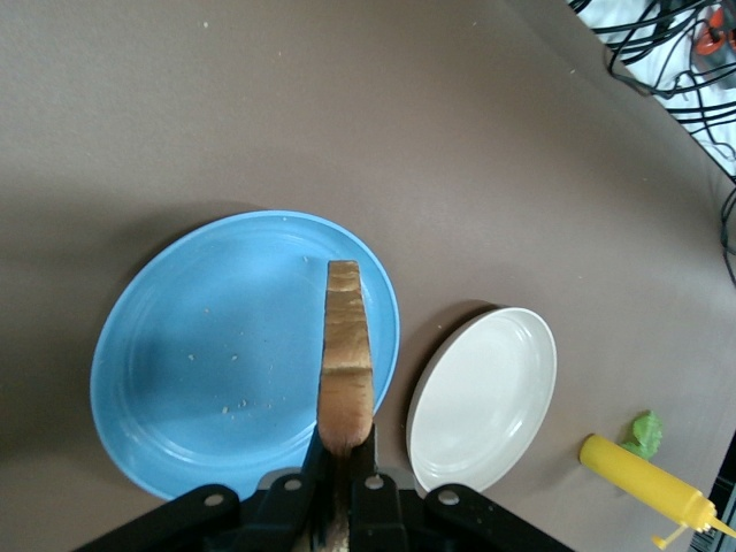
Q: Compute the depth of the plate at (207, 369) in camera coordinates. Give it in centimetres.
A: 27.4 cm
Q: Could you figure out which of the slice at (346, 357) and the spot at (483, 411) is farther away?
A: the spot at (483, 411)
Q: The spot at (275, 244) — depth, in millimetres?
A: 279 mm
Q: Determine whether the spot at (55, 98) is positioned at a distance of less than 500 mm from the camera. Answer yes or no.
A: yes
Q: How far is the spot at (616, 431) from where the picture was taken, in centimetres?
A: 67.8 cm
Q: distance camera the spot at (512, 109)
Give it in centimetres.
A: 38.3 cm
